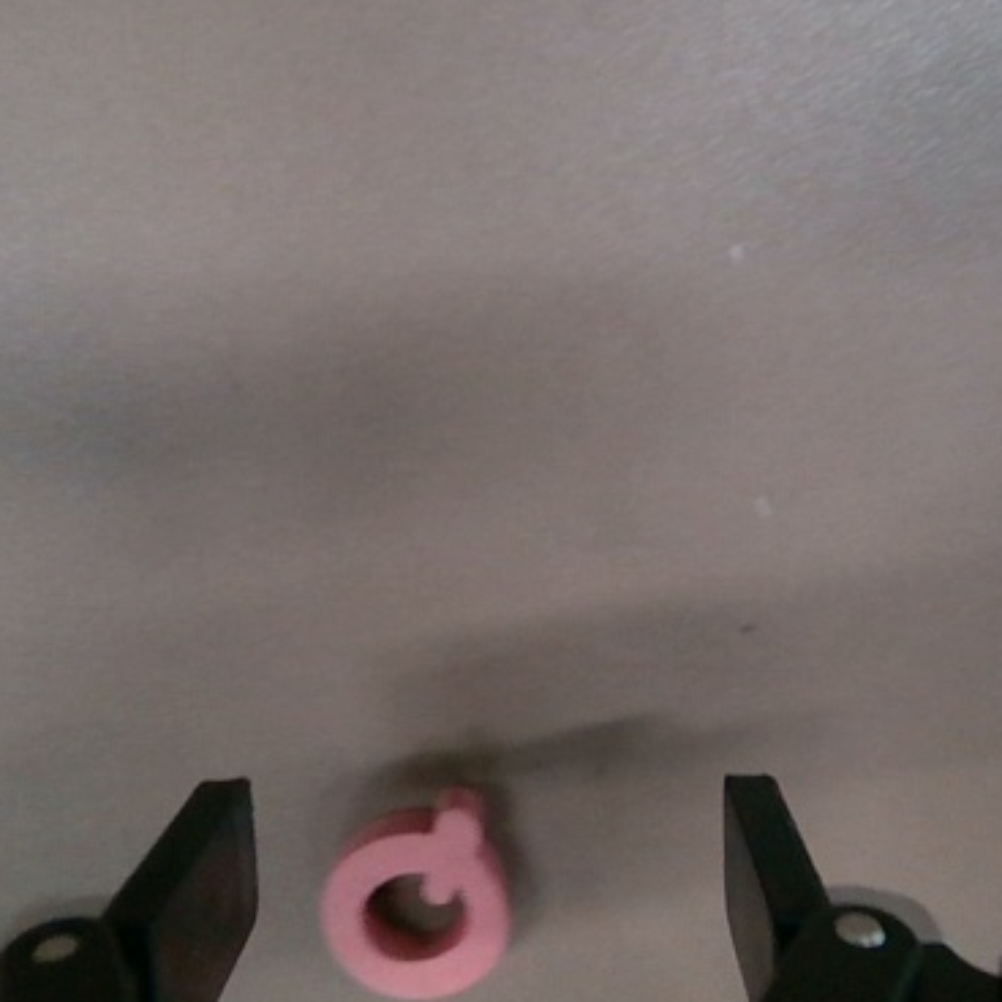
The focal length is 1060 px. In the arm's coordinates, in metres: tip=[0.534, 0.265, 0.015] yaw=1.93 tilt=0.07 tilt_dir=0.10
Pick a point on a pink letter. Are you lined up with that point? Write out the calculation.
Pink letter: pixel (415, 905)
Where the gripper would land: (495, 754)
Offset right in the picture ≈ -0.014 m
Offset up in the picture ≈ -0.027 m
Picture right, in the arm's axes = (cos(yaw), sin(yaw)) = (cos(1.93), sin(1.93)) = (-0.352, 0.936)
Picture up, in the arm's axes = (-sin(yaw), cos(yaw)) = (-0.936, -0.352)
Move = offset right × picture right + offset up × picture up = -0.014 × (-0.352, 0.936) + (-0.027) × (-0.936, -0.352) = (0.030, -0.004) m
Target = tip + move = (0.534, 0.265) + (0.030, -0.004) = (0.564, 0.261) m
Distance to move = √(0.030² + (-0.004)²) = 0.030 m
Lined up (within 0.02 m)? 0.030 ≥ 0.02, so no
